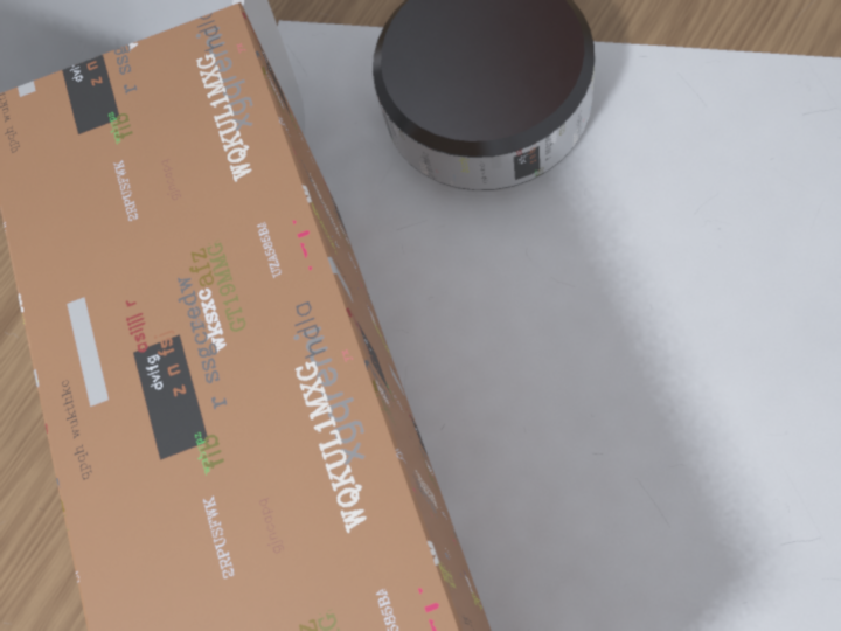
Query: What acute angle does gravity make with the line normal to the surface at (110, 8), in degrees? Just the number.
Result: 88
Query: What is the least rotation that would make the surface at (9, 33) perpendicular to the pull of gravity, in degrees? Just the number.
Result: 89
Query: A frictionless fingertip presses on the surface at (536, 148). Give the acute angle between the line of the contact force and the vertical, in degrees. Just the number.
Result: 89
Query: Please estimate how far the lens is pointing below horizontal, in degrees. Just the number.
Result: 69
